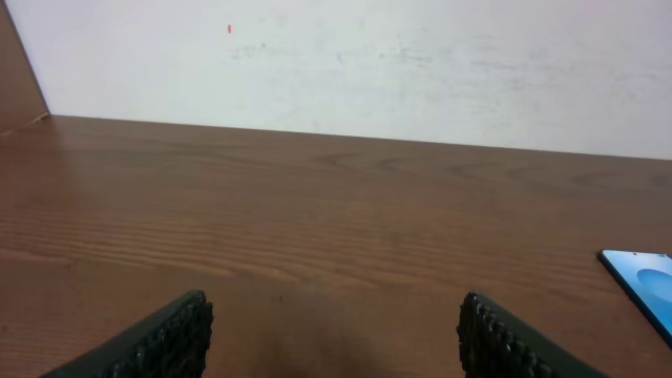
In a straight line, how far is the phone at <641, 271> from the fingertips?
About 401 mm from the phone at <641, 271>.
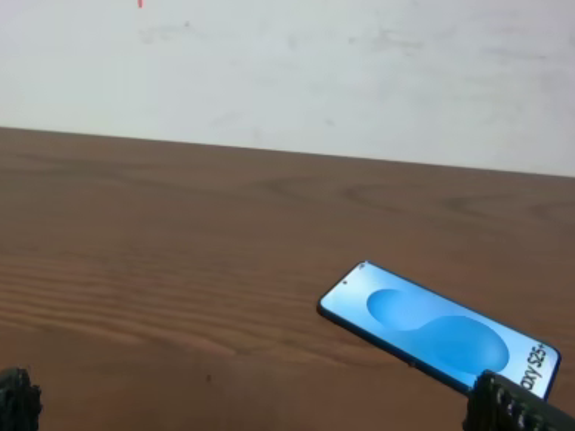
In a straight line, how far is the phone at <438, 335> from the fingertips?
About 274 mm from the phone at <438, 335>.
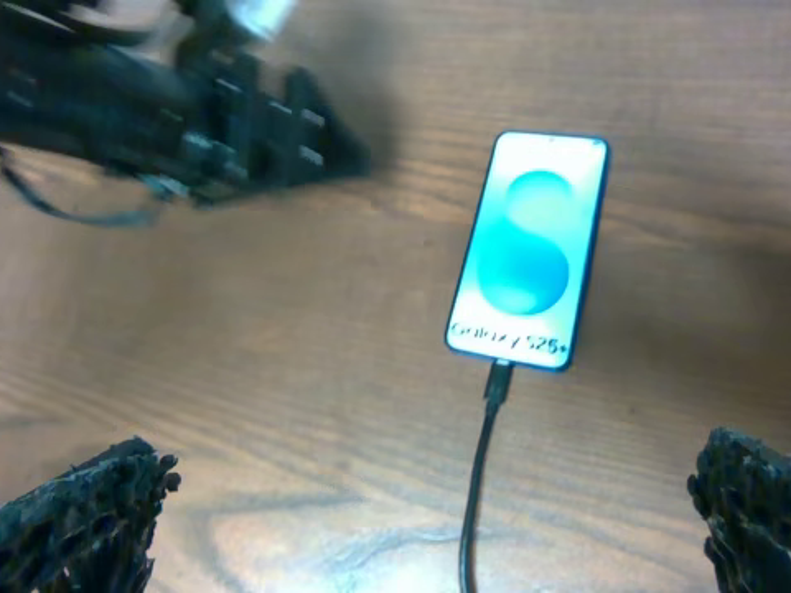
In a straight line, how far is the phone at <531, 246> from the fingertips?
About 258 mm from the phone at <531, 246>.
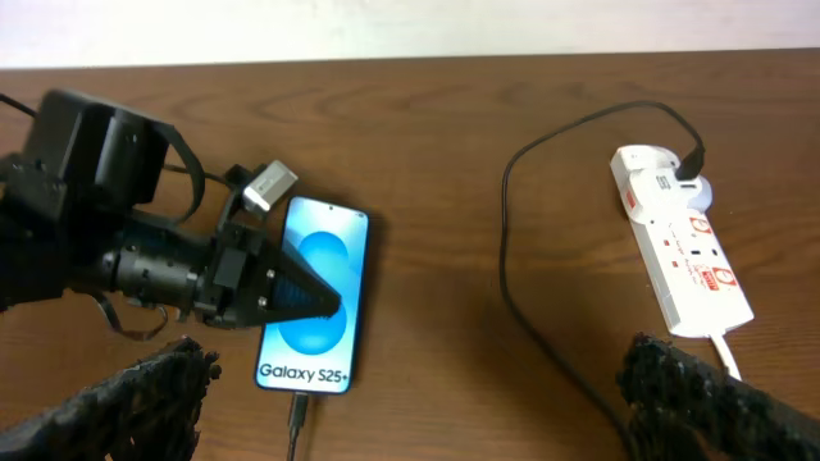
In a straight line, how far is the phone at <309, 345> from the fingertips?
About 238 mm from the phone at <309, 345>.
